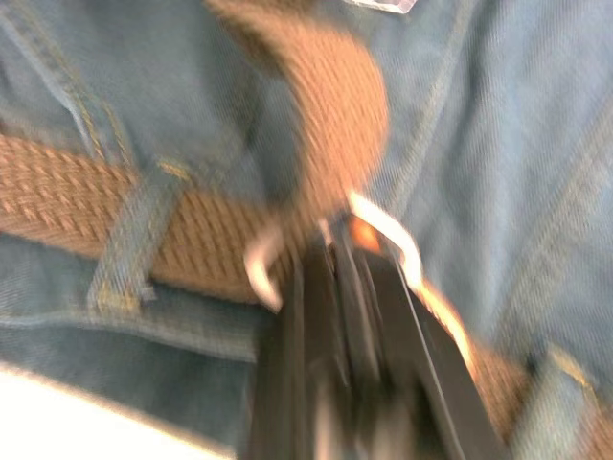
What is the depth value of the braided belt at (192, 225)? No need to be exact.
11 centimeters.
If I'm looking through this camera, how far away is point (437, 193)? No need to be exact.
12 centimeters.
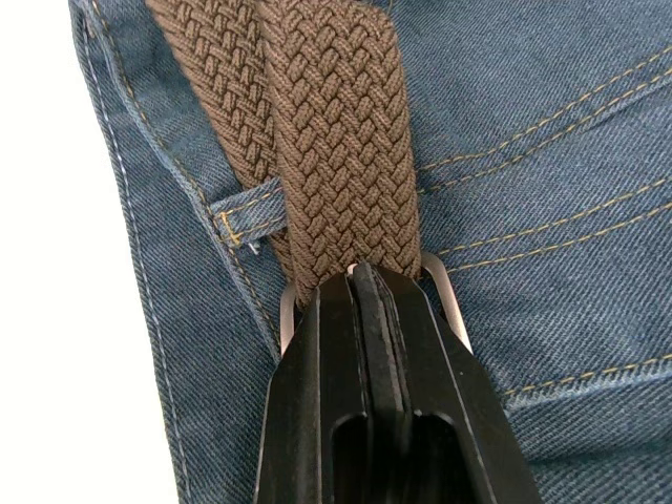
What is the depth value of the buckle at (441, 289)? No need to be exact.
10 centimeters.
If I'm looking through this camera, how far away is point (611, 158)? No need to be exact.
11 centimeters.
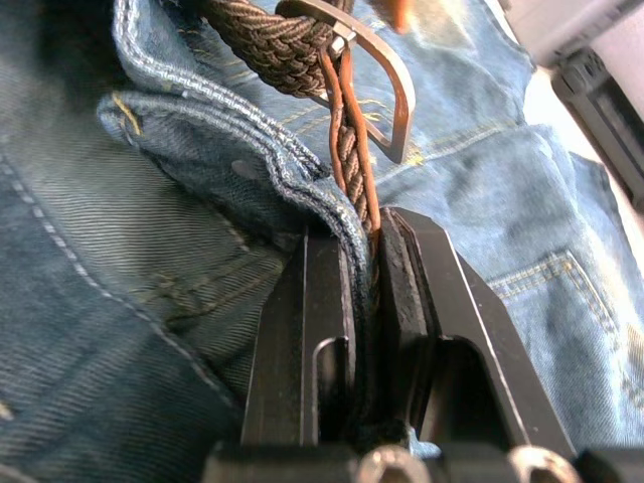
What is the depth value of the braided belt at (273, 40)? No need to be exact.
10 centimeters.
If I'm looking through this camera, how far away is point (243, 268)? No need to be exact.
12 centimeters.
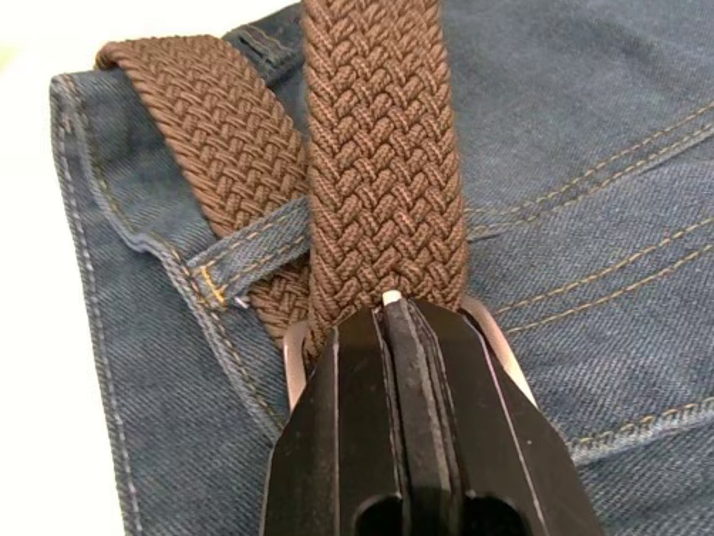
What is the depth value of the dark-brown braided belt at (376, 134)? No need to be exact.
10 centimeters.
If I'm looking through this camera, how far away is the small silver metal buckle at (290, 356)? No need to be exact.
10 centimeters.
